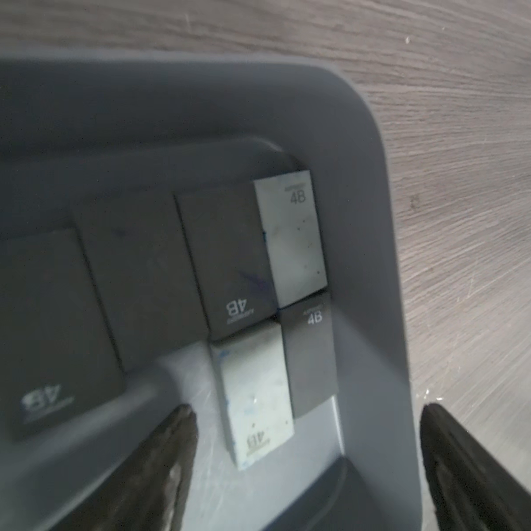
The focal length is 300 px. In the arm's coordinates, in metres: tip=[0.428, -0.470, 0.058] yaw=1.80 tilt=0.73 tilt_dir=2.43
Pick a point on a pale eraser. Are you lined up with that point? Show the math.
Pale eraser: at (256, 404)
Where the gripper would land if it went straight down: (277, 401)
Offset right in the image ~ -0.008 m
Offset up in the image ~ 0.001 m
Image right, in the arm's axes = (cos(yaw), sin(yaw)) = (cos(1.80), sin(1.80)) = (-0.227, 0.974)
Image up, in the arm's axes = (-sin(yaw), cos(yaw)) = (-0.974, -0.227)
Move = offset right * image right + offset up * image up = -0.008 * (-0.227, 0.974) + 0.001 * (-0.974, -0.227) = (0.001, -0.008) m
Goal = tip + move = (0.428, -0.470) + (0.001, -0.008) = (0.429, -0.478) m
Length of the move = sqrt(0.001**2 + (-0.008)**2) = 0.008 m
Lined up (within 0.02 m)? 0.008 < 0.02, so yes
